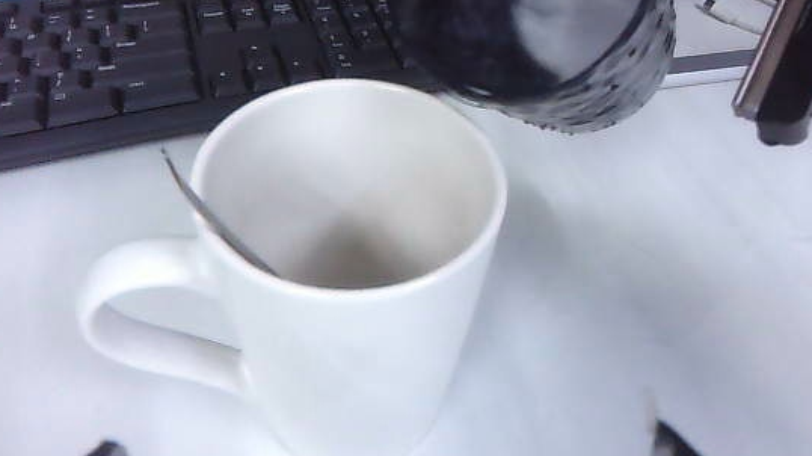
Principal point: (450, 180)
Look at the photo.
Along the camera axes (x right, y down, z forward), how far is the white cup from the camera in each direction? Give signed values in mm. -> (-32, 2, 240)
